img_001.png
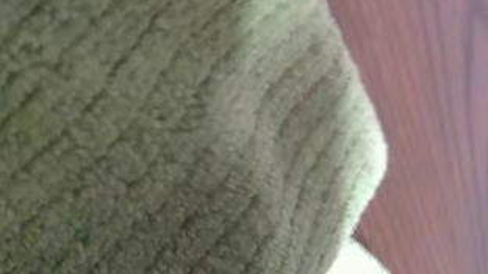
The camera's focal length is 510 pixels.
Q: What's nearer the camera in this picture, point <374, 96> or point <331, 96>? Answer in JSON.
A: {"estimate": "point <331, 96>"}
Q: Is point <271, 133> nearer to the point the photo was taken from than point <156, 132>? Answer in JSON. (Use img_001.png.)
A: {"estimate": false}
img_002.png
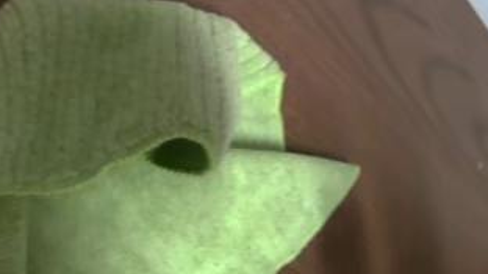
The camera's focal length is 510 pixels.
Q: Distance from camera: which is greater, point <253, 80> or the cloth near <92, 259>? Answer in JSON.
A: {"estimate": "point <253, 80>"}
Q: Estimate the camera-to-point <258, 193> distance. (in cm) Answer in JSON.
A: {"estimate_cm": 27.3}
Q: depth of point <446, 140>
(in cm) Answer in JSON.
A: {"estimate_cm": 44.6}
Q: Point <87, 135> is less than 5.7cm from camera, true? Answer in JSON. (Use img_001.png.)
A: {"estimate": false}
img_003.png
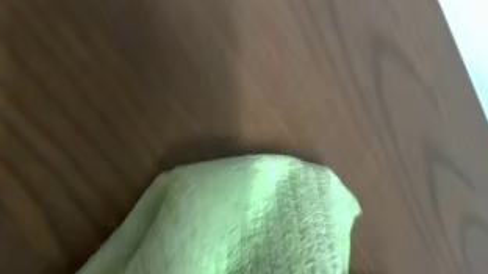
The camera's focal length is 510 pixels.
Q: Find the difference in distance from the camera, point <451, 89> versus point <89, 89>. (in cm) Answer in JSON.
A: {"estimate_cm": 24.1}
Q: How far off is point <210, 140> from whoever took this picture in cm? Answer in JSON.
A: {"estimate_cm": 26.4}
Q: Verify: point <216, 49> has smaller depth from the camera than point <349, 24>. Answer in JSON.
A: {"estimate": true}
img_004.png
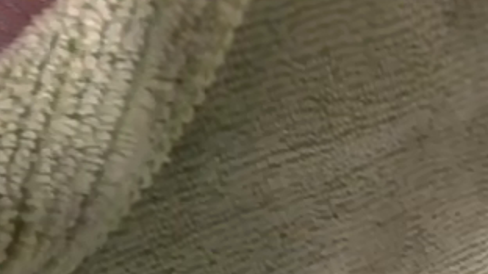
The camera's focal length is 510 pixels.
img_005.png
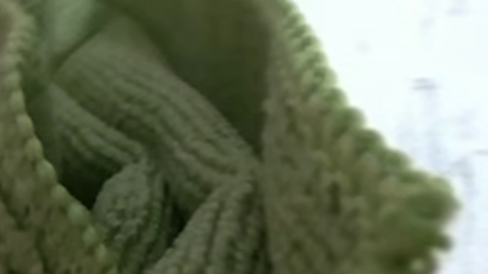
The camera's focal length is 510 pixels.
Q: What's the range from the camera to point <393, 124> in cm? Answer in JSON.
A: {"estimate_cm": 20.2}
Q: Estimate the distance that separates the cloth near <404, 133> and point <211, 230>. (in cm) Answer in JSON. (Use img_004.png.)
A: {"estimate_cm": 4.4}
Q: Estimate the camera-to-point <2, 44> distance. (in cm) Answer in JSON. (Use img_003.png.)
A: {"estimate_cm": 19.2}
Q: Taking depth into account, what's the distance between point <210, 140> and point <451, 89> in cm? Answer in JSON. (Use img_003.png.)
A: {"estimate_cm": 27.9}
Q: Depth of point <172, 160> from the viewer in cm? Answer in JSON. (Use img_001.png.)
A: {"estimate_cm": 8.6}
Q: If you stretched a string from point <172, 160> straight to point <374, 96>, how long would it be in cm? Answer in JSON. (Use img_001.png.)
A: {"estimate_cm": 12.7}
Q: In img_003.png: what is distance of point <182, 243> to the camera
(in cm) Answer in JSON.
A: {"estimate_cm": 21.8}
